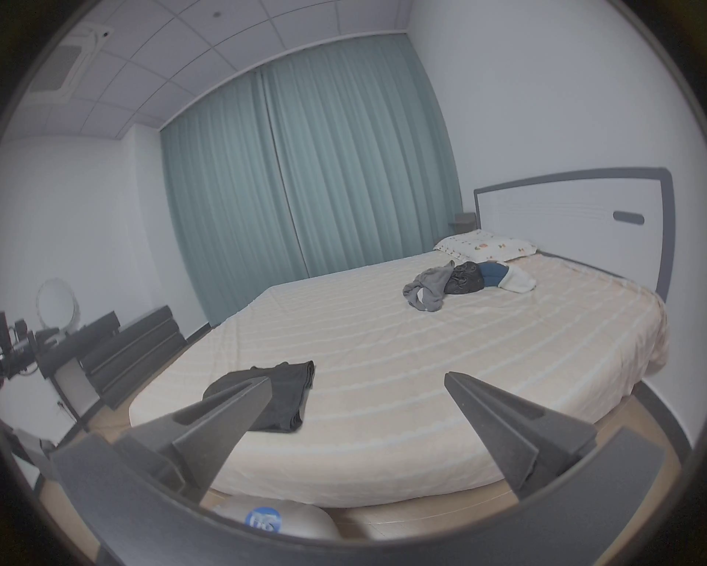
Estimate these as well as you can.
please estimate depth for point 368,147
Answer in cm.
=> about 155.6 centimetres
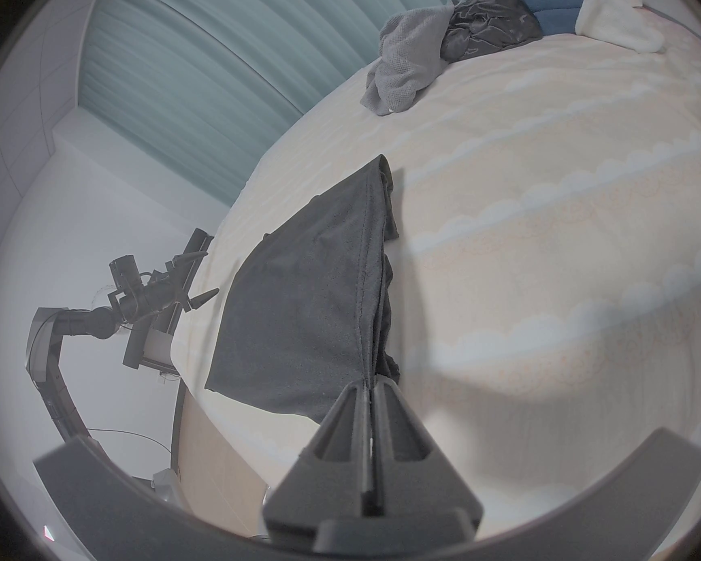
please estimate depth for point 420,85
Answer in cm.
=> about 21.6 centimetres
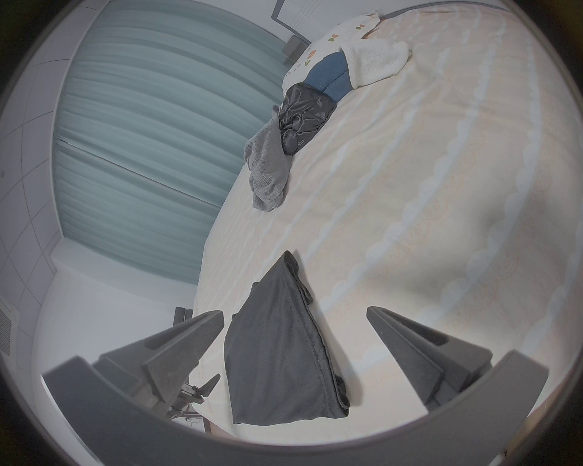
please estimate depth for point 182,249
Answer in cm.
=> about 186.5 centimetres
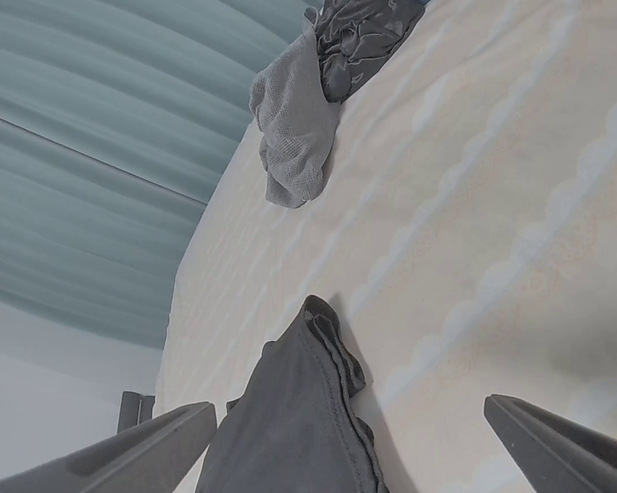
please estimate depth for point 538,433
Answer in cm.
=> about 5.3 centimetres
